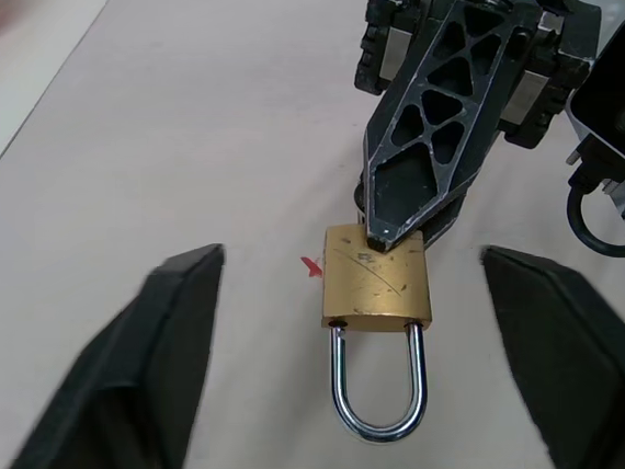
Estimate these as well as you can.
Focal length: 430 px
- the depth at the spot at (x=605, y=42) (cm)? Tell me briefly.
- 12.5 cm.
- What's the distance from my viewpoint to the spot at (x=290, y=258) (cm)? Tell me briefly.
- I'd estimate 23.2 cm.
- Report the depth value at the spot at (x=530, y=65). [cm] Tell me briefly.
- Around 11.3 cm.
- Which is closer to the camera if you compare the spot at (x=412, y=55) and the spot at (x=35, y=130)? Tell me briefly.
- It's the spot at (x=412, y=55).
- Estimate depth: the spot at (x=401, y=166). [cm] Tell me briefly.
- Depth: 10.0 cm.
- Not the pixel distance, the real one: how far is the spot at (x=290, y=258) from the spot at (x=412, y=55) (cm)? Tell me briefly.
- My estimate is 14.2 cm.
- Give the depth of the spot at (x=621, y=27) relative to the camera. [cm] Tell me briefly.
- The depth is 11.5 cm.
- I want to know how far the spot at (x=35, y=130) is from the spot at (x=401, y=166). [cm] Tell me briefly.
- About 33.1 cm apart.
